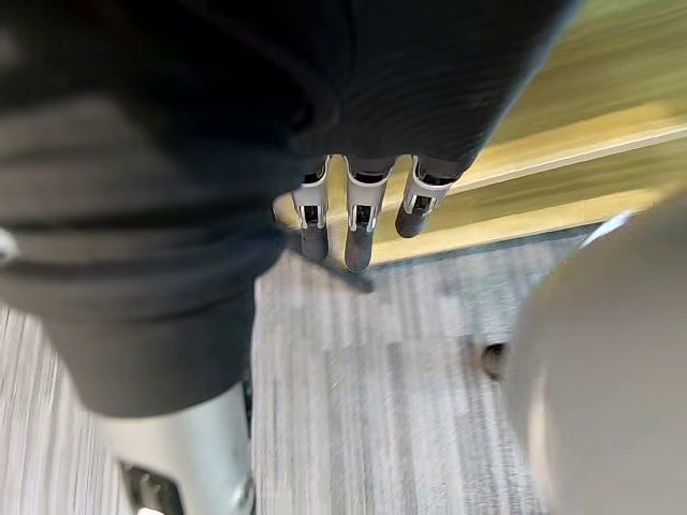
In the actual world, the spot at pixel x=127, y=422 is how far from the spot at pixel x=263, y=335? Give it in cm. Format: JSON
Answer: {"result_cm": 67.3}
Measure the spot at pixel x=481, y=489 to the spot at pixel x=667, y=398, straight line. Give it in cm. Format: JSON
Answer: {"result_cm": 47.1}
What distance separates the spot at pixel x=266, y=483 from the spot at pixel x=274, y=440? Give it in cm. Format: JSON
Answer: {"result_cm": 7.8}
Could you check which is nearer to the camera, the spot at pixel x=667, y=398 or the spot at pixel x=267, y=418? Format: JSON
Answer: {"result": "spot at pixel x=667, y=398"}
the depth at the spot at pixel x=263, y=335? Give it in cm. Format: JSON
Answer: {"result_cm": 70.1}
